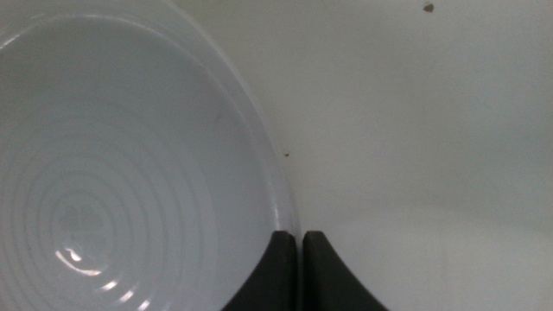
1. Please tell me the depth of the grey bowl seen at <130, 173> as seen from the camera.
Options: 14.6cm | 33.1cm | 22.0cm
14.6cm
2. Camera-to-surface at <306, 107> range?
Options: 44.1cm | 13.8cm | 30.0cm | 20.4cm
13.8cm
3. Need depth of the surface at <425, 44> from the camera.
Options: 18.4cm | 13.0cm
13.0cm
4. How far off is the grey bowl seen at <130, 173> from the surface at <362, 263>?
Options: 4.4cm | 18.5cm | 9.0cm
9.0cm
